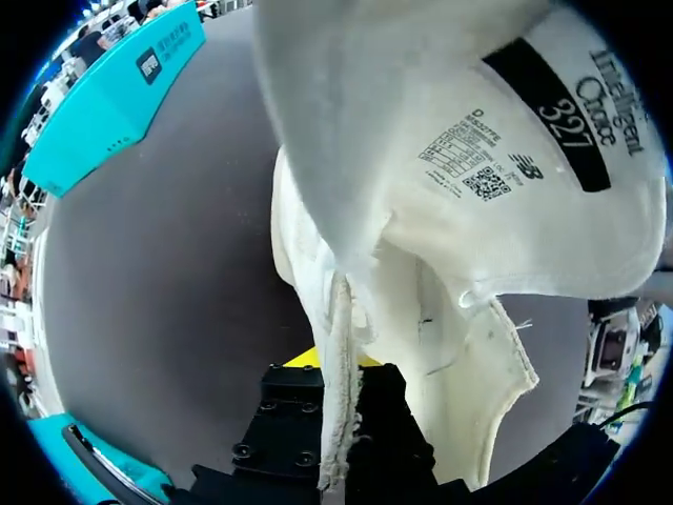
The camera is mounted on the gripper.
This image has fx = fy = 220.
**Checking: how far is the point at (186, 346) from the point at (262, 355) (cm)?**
6.7 centimeters

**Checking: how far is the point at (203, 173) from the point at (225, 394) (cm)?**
19.4 centimeters

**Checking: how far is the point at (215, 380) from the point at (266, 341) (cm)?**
5.8 centimeters

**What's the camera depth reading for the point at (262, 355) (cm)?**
14.5 centimeters

